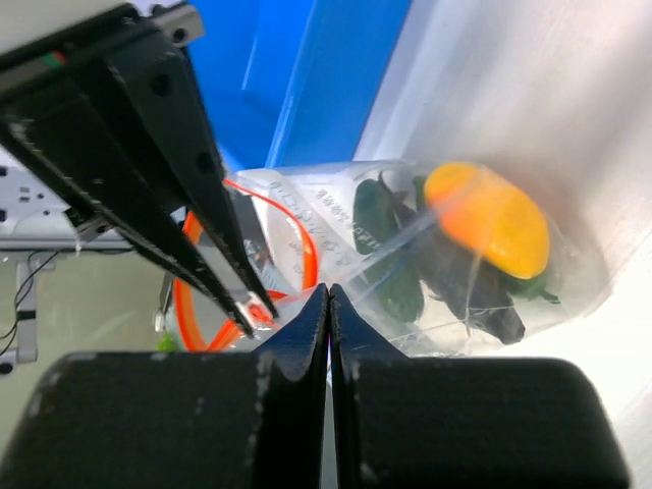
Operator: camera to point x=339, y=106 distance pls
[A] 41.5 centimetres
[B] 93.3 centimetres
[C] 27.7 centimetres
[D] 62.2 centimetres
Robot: A
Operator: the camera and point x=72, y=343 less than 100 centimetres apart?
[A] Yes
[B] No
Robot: B
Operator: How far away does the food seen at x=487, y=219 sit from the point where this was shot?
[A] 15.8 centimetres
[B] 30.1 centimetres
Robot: B
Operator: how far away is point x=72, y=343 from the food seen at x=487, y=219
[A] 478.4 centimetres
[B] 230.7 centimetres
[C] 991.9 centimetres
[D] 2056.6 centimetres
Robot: B
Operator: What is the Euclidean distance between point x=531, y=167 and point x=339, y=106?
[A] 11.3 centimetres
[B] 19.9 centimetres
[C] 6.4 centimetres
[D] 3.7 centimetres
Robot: B
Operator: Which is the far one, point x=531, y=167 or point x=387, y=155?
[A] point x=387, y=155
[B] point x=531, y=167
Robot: A
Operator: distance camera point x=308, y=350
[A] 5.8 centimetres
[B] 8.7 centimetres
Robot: B
